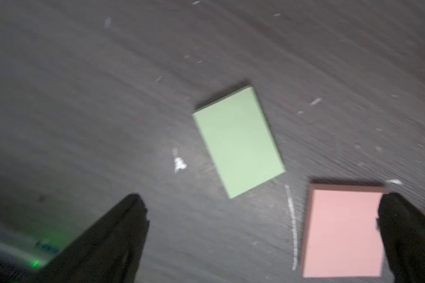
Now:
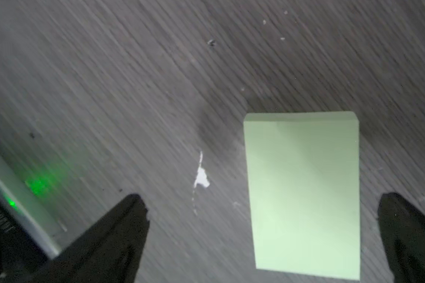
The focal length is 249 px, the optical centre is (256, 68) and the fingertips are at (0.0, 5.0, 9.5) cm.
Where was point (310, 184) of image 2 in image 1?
[241, 132]
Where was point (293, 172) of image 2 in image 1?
[230, 130]
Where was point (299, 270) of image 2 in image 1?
[253, 183]
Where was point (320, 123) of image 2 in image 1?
[235, 98]
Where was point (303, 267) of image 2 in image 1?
[253, 180]
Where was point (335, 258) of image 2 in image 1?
[268, 167]
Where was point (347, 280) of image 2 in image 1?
[279, 176]
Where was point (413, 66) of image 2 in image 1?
[267, 51]
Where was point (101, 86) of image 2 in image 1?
[91, 137]
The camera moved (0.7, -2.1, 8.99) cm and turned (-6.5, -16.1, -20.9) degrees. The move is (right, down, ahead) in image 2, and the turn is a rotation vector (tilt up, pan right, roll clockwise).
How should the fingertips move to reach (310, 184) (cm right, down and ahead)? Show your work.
In image 1: (241, 132)
Lens distortion: small
With the camera's turn undone = (241, 132) rotated by (6.5, 16.1, 20.9) degrees = (293, 107)
Parallax in y = 107 − 184 = -77 px
Pixels from centre = 107 − 68 = 39 px
Depth = (focal length × move down − pixels from centre × move ahead) ÷ parallax = (249 × (-2.1) − 39 × 8.99) ÷ (-77) = (-522.9 − 350.61) ÷ (-77) = -873.51 ÷ (-77) = 11.3 cm
Right of the camera ≈ 2.4 cm
Down from the camera ≈ 5.0 cm
From the fingertips = (right, down, depth) − fingertips = (2.4, 5.0, 11.3) − (0.0, 5.0, 9.5) = (2.4, 0.0, 1.8) cm
Between the fingers? no
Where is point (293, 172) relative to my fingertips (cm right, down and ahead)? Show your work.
In image 1: (230, 130)
Lens distortion: small
With the camera's turn undone = (230, 130) rotated by (6.5, 16.1, 20.9) degrees = (284, 101)
Parallax in y = 101 − 172 = -71 px
Pixels from centre = 101 − 68 = 33 px
Depth = (focal length × move down − pixels from centre × move ahead) ÷ parallax = (249 × (-2.1) − 33 × 8.99) ÷ (-71) = (-522.9 − 296.67) ÷ (-71) = -819.57 ÷ (-71) = 11.5 cm
Right of the camera ≈ 1.7 cm
Down from the camera ≈ 4.5 cm
From the fingertips = (right, down, depth) − fingertips = (1.7, 4.5, 11.5) − (0.0, 5.0, 9.5) = (1.7, -0.5, 2.0) cm
Between the fingers? no
